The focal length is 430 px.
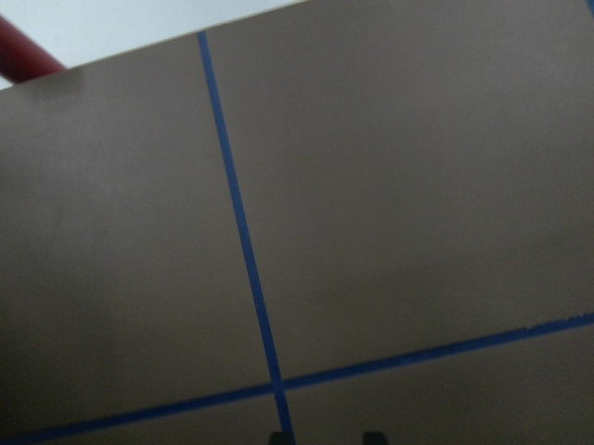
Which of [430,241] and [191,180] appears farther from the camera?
[191,180]

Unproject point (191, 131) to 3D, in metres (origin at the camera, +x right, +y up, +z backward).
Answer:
(-0.113, 0.101, -0.463)

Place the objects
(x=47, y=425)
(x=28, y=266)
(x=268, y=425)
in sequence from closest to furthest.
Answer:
(x=268, y=425) < (x=47, y=425) < (x=28, y=266)

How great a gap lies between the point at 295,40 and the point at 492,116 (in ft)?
0.719

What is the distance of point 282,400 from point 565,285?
27.7cm

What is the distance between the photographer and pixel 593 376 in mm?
369

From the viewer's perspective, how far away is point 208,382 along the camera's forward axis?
0.412 meters

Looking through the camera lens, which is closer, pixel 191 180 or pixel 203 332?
pixel 203 332

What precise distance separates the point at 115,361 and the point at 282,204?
0.227 meters

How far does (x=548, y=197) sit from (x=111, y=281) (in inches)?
17.11

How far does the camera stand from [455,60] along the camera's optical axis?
0.440 metres

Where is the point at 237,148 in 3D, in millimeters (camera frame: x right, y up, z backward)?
(-63, 80, -452)

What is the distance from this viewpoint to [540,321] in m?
0.384

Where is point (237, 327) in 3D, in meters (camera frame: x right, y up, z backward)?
(-0.058, -0.099, -0.418)

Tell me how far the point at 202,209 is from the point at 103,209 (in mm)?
110

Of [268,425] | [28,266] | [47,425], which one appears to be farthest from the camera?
[28,266]

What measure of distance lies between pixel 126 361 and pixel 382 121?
350 millimetres

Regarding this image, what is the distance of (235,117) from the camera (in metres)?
0.460

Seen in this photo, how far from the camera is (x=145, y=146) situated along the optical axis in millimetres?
467

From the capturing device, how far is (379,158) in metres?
0.431

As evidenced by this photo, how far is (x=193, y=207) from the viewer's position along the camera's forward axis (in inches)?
17.58

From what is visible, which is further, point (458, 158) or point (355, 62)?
point (355, 62)

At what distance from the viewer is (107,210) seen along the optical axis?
1.505ft
